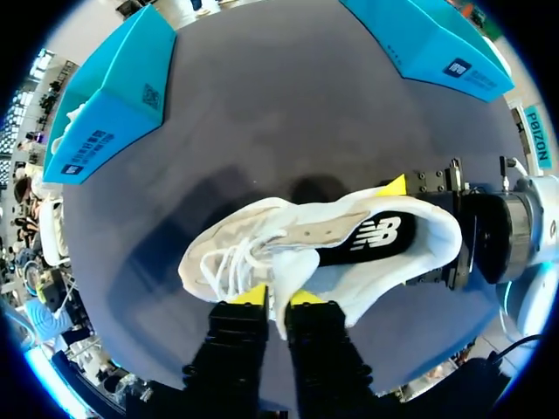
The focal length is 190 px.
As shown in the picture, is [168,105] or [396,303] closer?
[396,303]

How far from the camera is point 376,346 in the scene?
21.6 cm

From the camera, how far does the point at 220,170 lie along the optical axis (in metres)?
0.23

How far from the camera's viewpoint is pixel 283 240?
120mm

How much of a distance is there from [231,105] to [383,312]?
0.37 metres

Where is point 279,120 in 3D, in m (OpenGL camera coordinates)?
(0.002, 0.122, -0.218)

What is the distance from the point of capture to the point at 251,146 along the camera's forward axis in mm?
223

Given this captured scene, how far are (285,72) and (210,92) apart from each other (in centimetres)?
11.8

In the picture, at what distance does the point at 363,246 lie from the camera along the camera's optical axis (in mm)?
177

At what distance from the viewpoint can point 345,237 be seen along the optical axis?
0.11 metres

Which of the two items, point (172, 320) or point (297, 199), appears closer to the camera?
point (297, 199)

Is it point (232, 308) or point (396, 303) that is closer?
point (232, 308)

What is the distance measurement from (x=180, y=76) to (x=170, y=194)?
222 mm

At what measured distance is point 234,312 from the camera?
0.08 metres

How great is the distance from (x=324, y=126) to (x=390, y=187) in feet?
0.38

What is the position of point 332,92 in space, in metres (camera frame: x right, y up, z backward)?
(0.075, 0.169, -0.208)

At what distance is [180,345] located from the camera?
0.829 feet

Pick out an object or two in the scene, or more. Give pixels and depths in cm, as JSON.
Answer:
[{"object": "black insole", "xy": [371, 240], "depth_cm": 17.5}, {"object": "raised white tongue", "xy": [293, 266], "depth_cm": 11.7}]
